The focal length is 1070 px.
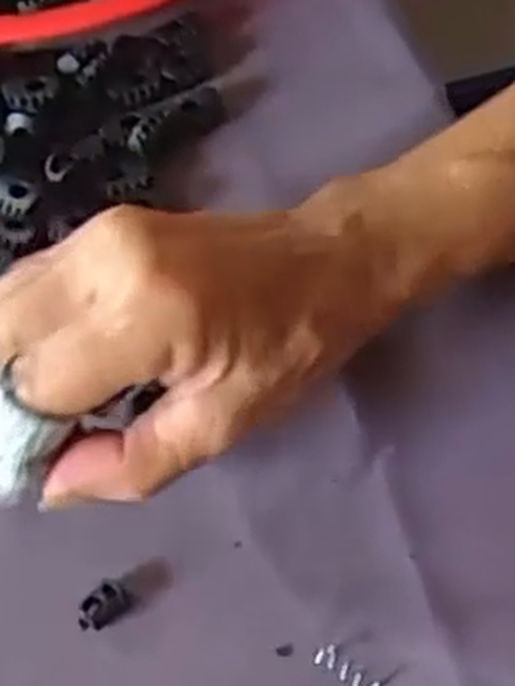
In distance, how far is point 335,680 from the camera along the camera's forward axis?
295 millimetres

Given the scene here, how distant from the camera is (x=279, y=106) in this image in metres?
0.429

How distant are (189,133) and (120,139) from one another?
0.026 m

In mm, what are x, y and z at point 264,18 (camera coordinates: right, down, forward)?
(3, -135, 449)

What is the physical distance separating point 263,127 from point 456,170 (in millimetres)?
126

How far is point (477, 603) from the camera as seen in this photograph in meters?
0.301

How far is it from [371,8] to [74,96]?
0.130m

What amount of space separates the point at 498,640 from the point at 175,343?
12.3 cm

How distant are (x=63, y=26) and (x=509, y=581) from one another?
271 millimetres

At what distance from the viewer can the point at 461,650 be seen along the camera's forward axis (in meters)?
0.294

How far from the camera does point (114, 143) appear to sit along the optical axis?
41.3cm

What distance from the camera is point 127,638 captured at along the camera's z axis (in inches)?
12.20

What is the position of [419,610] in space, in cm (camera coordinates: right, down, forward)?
(4.6, 7.6, 30.2)

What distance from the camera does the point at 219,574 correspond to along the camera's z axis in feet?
1.046

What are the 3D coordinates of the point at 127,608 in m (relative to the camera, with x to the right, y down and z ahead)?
(-0.038, 0.078, 0.315)

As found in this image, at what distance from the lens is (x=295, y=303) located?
288mm

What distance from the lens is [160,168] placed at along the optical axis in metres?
0.403

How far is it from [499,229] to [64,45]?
0.202 meters
